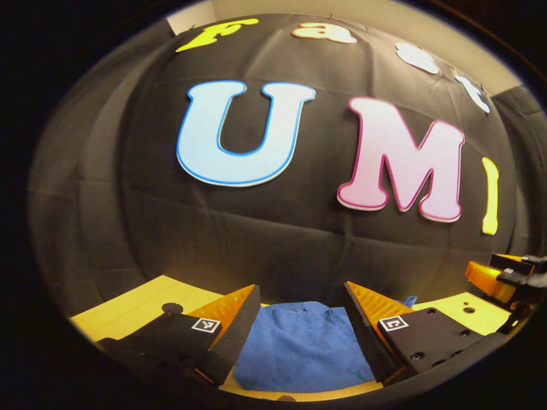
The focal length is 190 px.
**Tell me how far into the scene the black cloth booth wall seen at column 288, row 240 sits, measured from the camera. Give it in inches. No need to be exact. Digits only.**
15

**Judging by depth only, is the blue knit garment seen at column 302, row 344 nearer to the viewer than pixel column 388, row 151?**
yes

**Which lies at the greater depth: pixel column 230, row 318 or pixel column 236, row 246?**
pixel column 236, row 246

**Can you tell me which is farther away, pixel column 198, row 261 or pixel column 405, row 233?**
pixel column 198, row 261

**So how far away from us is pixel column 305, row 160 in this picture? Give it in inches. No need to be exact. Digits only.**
14

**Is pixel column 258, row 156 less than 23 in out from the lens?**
yes

